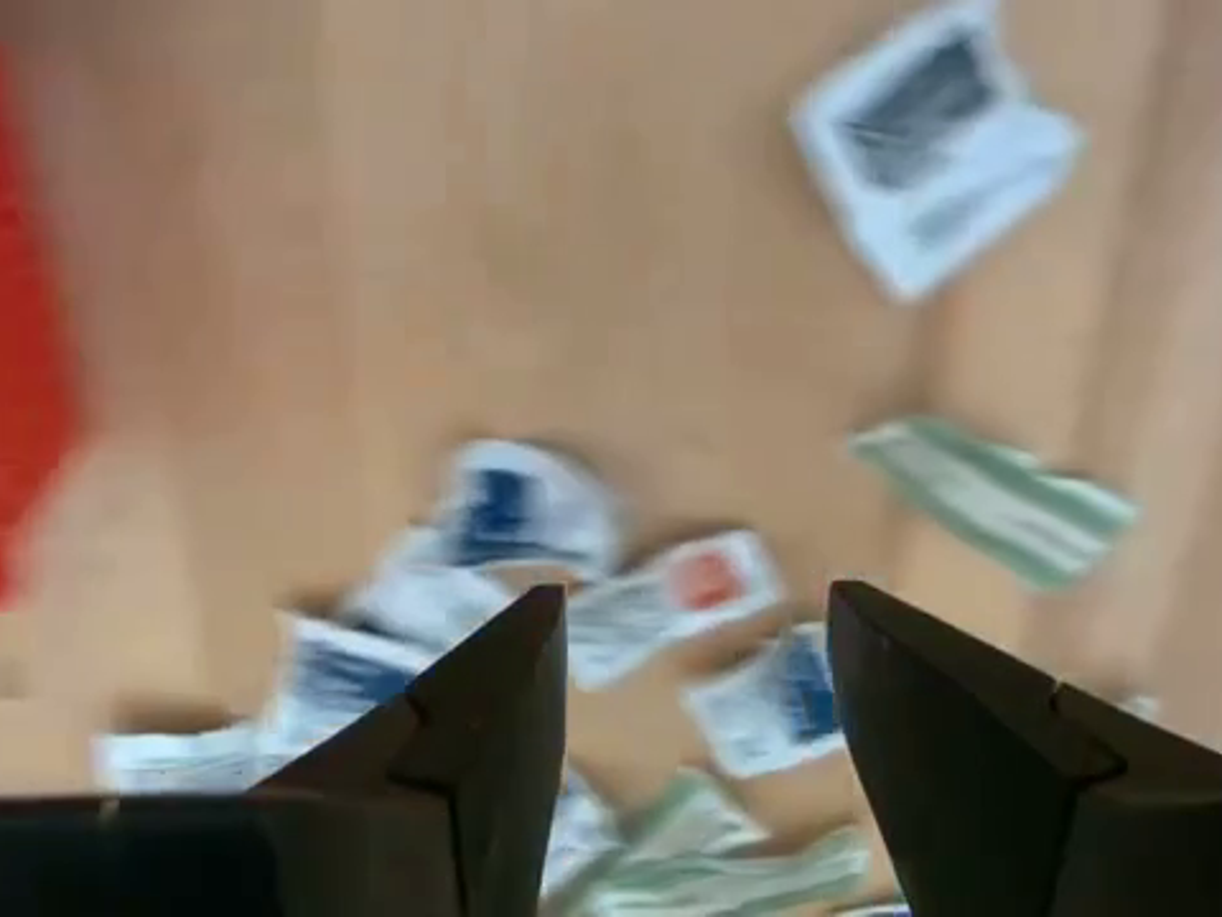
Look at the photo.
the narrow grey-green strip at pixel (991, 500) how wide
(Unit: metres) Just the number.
0.027
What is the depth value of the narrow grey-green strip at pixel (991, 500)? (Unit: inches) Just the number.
8.7
